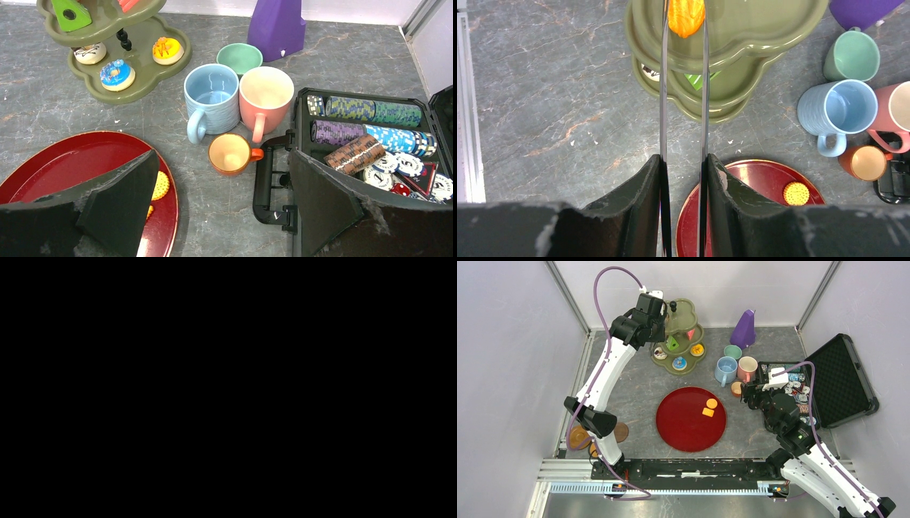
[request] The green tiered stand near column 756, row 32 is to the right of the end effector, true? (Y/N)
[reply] Y
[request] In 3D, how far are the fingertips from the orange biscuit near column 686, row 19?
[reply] About 5.0 in
